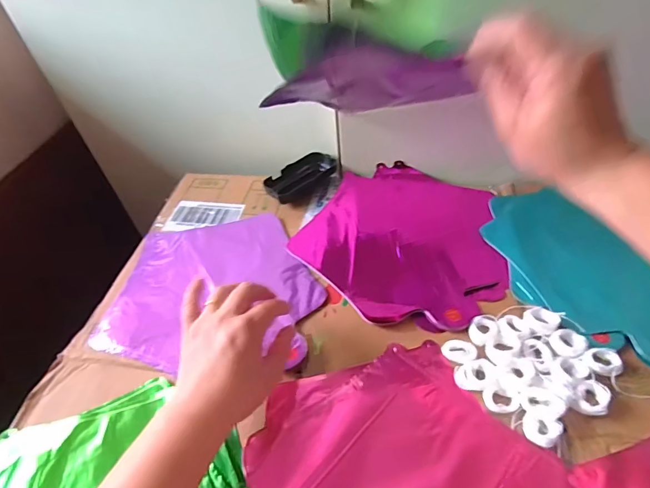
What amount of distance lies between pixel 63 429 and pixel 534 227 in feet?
1.814

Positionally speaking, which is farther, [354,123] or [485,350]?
[354,123]

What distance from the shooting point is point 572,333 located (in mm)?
389

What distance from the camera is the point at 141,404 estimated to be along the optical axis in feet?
1.262

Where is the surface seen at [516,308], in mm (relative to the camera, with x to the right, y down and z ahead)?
(198, 67, 421)

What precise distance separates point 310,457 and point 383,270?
0.210m

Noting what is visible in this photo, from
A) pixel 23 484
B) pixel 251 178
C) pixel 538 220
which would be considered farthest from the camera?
pixel 251 178

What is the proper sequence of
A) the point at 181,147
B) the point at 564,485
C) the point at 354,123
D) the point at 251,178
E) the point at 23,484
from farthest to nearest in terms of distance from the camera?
the point at 181,147, the point at 251,178, the point at 354,123, the point at 23,484, the point at 564,485

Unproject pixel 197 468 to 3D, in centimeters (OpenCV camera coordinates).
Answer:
(-8.7, 15.2, 27.7)

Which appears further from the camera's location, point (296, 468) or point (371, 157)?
point (371, 157)

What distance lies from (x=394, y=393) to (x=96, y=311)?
1.145ft

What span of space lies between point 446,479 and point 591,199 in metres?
0.229

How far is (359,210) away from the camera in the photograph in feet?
1.773

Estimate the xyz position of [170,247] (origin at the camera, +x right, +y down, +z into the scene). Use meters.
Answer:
(-0.199, 0.004, 0.522)

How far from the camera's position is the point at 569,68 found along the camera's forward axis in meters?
0.228

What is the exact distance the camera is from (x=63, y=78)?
2.177 ft

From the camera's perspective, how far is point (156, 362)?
40.8 cm

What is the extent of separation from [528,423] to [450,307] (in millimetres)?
123

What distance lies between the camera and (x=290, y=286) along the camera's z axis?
0.458 m

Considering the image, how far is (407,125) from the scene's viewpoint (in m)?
0.550

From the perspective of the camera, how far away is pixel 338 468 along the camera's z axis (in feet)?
1.073

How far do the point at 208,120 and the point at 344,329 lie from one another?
502 millimetres
